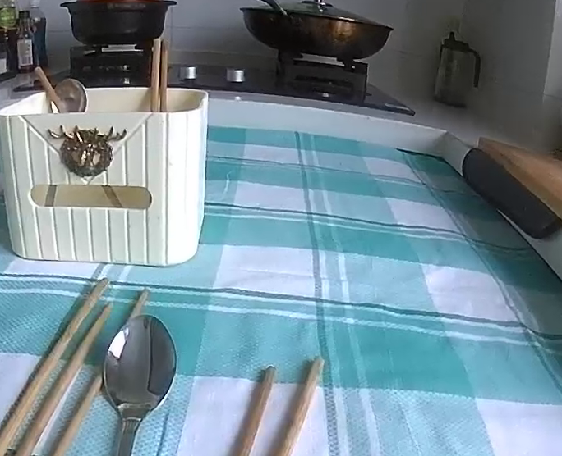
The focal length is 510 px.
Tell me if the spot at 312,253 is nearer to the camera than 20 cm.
no
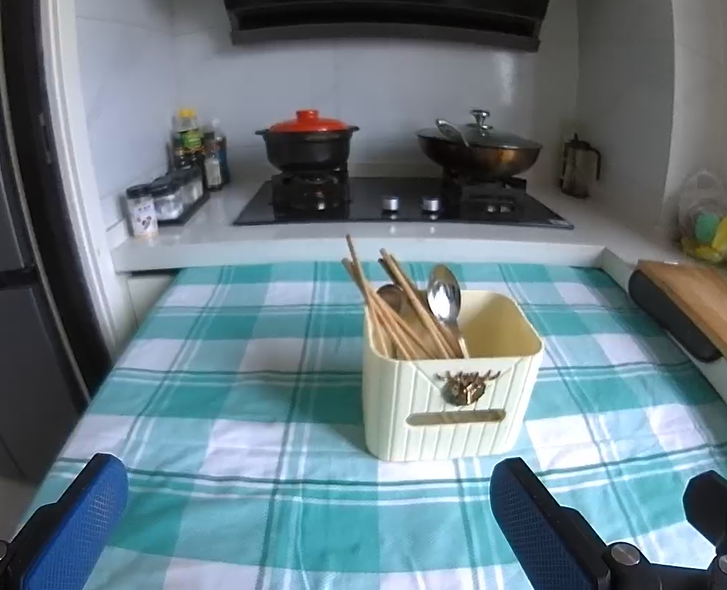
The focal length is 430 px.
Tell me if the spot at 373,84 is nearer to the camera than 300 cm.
yes
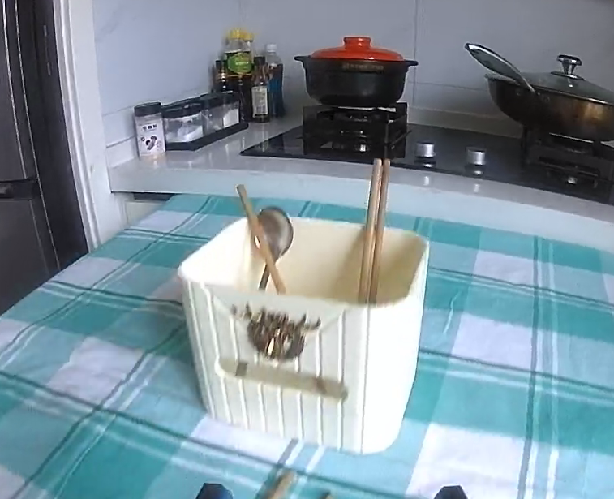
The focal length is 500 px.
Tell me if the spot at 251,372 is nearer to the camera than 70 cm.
yes
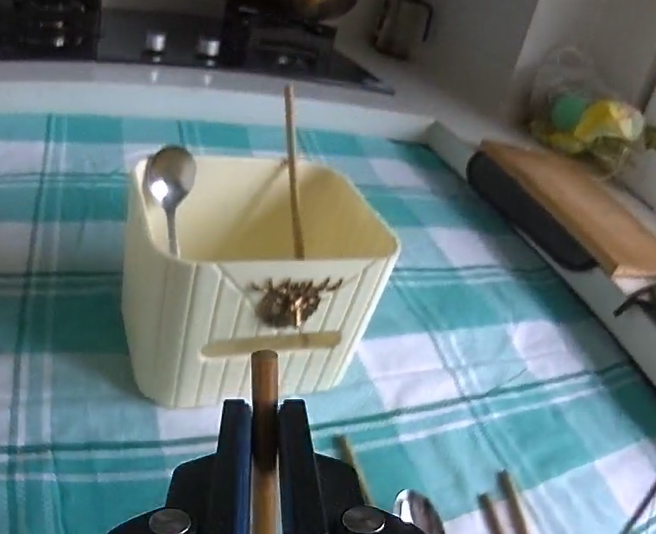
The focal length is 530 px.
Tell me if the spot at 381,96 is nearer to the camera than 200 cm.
yes
